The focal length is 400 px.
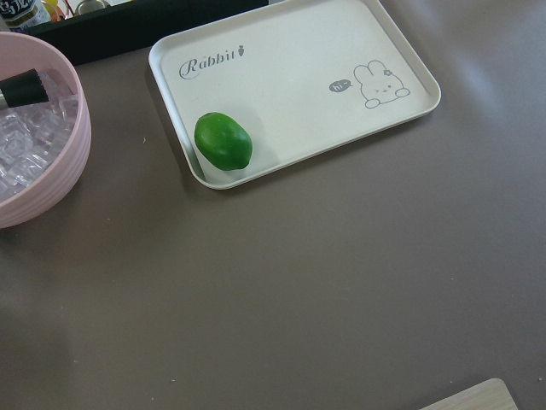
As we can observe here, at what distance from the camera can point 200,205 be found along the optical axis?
0.406 m

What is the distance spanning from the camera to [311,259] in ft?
1.271

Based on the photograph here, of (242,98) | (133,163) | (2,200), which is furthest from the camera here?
(242,98)

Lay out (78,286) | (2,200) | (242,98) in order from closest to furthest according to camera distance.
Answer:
(2,200) → (78,286) → (242,98)

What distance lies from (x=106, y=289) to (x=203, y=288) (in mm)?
91

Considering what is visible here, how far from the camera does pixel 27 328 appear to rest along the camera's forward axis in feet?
1.169

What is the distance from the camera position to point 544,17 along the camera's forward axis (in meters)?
0.518

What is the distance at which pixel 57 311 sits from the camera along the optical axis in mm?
363

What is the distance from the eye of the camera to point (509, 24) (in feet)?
1.679

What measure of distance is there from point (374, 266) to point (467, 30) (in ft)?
1.128

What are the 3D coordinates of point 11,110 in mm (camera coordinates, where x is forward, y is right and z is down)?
(369, -244, -90)

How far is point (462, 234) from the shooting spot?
0.400 m

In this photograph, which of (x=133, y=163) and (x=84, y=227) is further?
(x=133, y=163)

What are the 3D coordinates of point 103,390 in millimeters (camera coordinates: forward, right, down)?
(338, -145, 157)

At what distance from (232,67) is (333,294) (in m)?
0.288

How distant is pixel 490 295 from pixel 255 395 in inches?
9.32

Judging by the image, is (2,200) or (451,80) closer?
(2,200)

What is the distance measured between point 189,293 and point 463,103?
1.222 ft

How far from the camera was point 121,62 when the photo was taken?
0.476 m

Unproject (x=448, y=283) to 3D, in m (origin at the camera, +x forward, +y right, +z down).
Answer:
(0.380, 0.168, 0.073)

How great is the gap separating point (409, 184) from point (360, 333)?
0.541 feet

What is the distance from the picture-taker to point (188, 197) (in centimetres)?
41.0

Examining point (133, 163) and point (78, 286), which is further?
point (133, 163)
